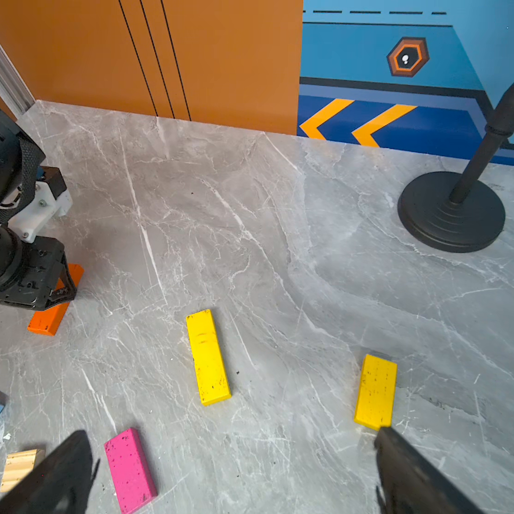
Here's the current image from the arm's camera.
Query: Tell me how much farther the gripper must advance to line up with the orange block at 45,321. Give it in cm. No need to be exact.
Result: 24 cm
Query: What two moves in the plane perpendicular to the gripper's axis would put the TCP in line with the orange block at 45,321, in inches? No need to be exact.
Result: left: 9 in / down: 5 in
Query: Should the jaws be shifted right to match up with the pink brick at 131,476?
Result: no
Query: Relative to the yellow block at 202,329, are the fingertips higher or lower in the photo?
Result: lower
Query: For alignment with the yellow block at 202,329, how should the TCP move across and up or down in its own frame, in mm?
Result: left: 37 mm / down: 118 mm
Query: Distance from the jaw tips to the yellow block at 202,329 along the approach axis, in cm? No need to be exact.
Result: 21 cm
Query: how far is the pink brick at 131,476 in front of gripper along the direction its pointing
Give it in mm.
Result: 107 mm
